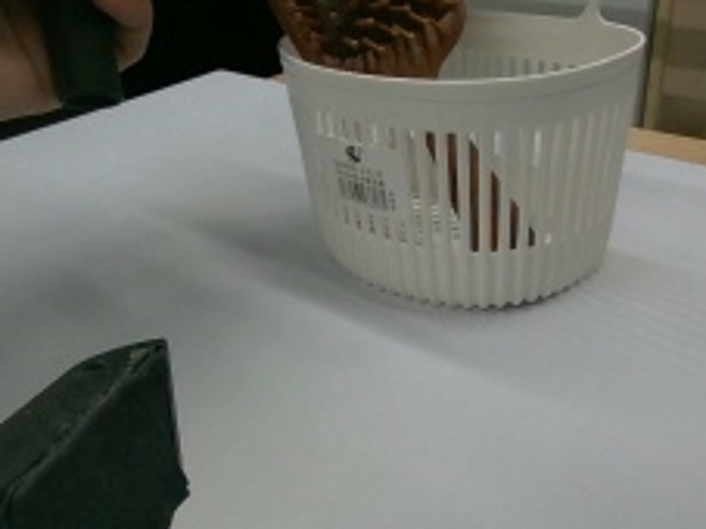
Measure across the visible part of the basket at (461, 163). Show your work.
Physical span: about 14.3 cm
Edge pixels: (313, 198), (633, 107)
Span in pixels = sqrt((633 - 313)^2 + (198 - 107)^2) = 333 px
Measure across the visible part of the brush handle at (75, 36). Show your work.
Physical span: about 2.4 cm
Edge pixels: (47, 40), (114, 31)
Span in pixels = sqrt((114 - 47)^2 + (40 - 31)^2) = 68 px
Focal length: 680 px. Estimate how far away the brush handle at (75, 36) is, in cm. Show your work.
Depth = focal length * physical span / span in pixels = 680 * 2.4 / 68 = 24.0 cm
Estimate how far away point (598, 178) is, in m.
0.278
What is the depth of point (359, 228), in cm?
29.5
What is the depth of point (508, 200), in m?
0.266
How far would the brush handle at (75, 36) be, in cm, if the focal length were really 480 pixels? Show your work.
Depth = focal length * physical span / span in pixels = 480 * 2.4 / 68 = 16.9 cm
